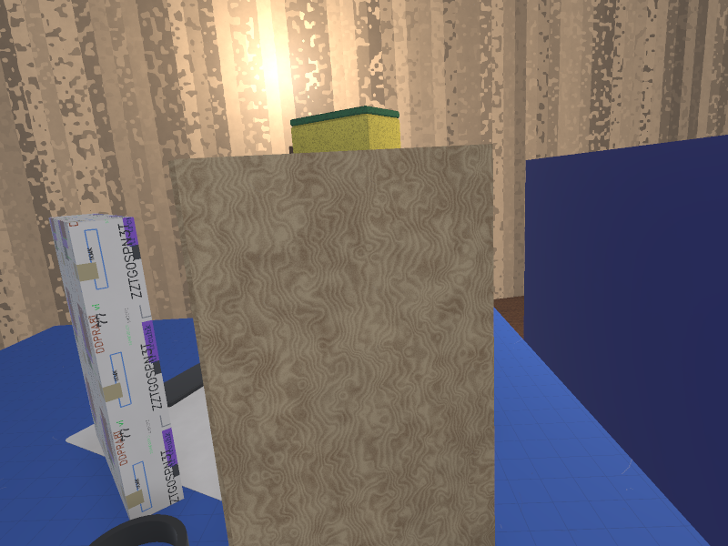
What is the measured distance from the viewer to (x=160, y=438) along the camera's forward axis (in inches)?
17.66

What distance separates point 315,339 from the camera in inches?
11.60

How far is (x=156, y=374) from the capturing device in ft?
1.439

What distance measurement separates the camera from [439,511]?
35.6 cm

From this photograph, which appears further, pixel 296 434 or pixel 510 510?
pixel 510 510

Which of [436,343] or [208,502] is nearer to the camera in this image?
[436,343]

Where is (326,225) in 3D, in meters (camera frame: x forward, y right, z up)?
(0.283, -0.025, 0.031)

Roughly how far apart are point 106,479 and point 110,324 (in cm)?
23.7

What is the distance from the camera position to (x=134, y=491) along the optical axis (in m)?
0.438

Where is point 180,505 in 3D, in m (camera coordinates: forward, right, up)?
(0.464, -0.197, -0.250)

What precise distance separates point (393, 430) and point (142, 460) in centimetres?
28.1

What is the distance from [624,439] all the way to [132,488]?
2.254 feet

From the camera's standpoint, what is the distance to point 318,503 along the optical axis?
12.54 inches

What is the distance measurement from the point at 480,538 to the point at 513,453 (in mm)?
156

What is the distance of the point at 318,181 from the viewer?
0.276m

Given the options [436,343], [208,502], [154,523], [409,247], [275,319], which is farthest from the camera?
[208,502]

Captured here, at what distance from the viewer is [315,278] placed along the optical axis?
28.7 centimetres
